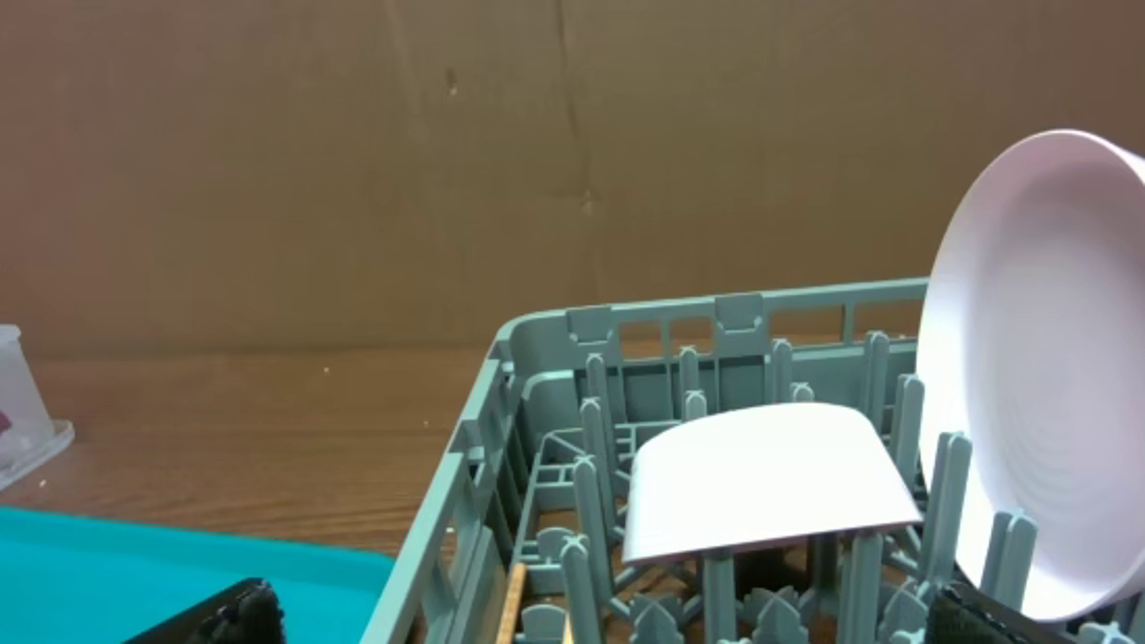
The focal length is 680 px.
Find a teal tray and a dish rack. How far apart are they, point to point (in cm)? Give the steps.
Teal tray: pixel (59, 582), depth ≈ 40.2 cm
Dish rack: pixel (545, 505), depth ≈ 41.4 cm
Difference in the image plane ≈ 29.6 cm
Depth difference = 41.4 - 40.2 = 1.2 cm
Straight-line distance = √(difference in the image plane² + depth difference²) = √(29.6² + 1.2²) = 29.6 cm
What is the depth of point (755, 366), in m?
0.45
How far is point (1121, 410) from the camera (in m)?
0.23
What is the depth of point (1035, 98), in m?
0.50
